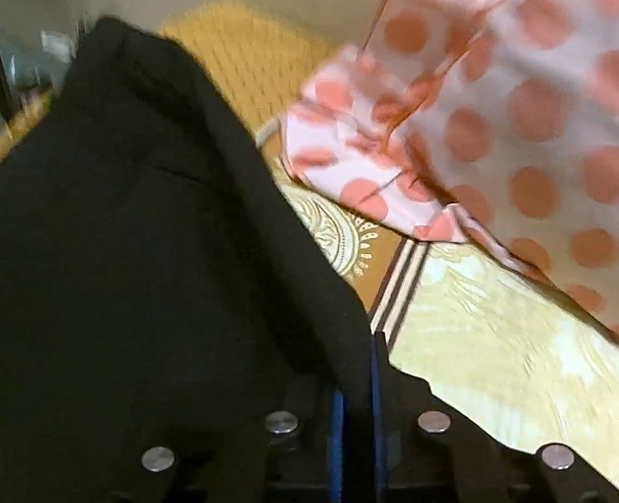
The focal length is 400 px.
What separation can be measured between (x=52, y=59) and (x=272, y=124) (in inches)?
17.38

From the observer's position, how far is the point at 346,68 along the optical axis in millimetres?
227

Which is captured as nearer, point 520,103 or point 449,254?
point 520,103

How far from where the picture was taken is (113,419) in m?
0.118

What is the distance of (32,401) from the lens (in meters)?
0.113

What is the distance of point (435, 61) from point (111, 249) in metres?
0.183

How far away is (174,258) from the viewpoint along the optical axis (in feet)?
0.499

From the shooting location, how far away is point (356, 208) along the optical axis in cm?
19.7

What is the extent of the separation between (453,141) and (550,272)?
88 mm

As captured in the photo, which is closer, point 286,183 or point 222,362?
point 222,362

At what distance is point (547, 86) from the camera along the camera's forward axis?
13.5cm

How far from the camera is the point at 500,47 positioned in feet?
0.467

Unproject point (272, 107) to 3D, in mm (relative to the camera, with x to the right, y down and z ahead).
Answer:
(-23, -82, 220)

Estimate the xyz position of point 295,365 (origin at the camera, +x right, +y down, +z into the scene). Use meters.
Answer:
(-0.005, 0.040, 0.137)

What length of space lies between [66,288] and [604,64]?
0.232 m

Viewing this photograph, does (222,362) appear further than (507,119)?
No

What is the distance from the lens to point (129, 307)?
0.139 metres

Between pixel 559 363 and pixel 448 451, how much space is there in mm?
155

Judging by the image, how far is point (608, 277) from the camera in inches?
6.54

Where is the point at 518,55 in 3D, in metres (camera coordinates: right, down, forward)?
(0.086, -0.084, 0.138)
